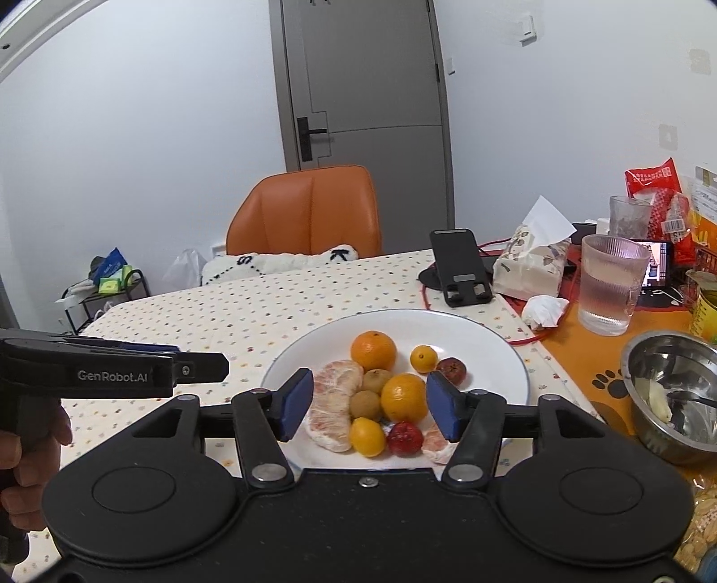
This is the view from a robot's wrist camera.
So which is further, the surface at x=435, y=221 or the surface at x=264, y=281? Answer: The surface at x=435, y=221
Would you say the surface at x=187, y=199 is behind the surface at x=502, y=210, depth-wise, from the camera's view? Return a boolean. Answer: True
What's the 3D distance the surface at x=263, y=75 to the surface at x=502, y=210? In centimetres, please. A rough figure will do. Don't use digits. Answer: One hundred thirty-six centimetres
Which is closer to the camera if you compare the surface at x=172, y=379 and the surface at x=263, y=75? Answer: The surface at x=172, y=379
At what distance from the camera does the surface at x=110, y=355 appear? In centimetres, please. A rough figure will do. Don't use digits. Answer: Eleven centimetres
